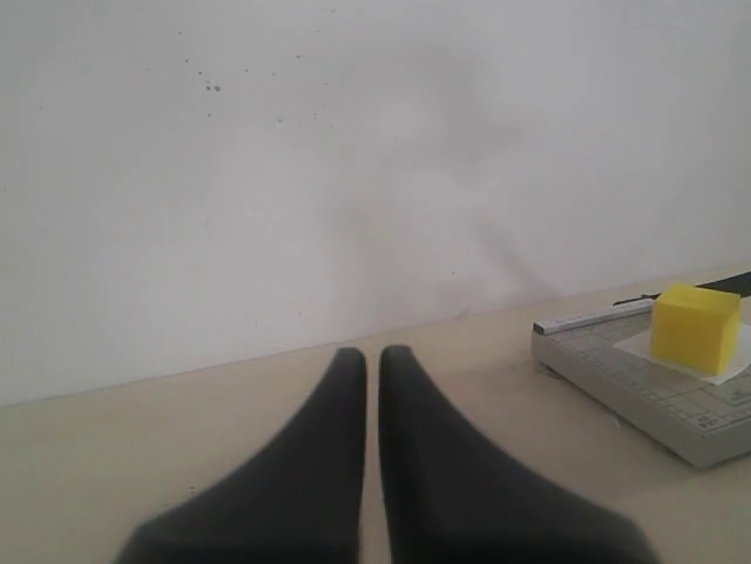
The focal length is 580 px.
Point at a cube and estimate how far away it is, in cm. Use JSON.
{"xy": [696, 329], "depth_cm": 55.0}
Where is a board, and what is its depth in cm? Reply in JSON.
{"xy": [657, 398], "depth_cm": 51.0}
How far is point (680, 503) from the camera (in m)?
0.442
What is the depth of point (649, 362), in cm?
57.3
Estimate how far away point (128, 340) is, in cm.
68.3
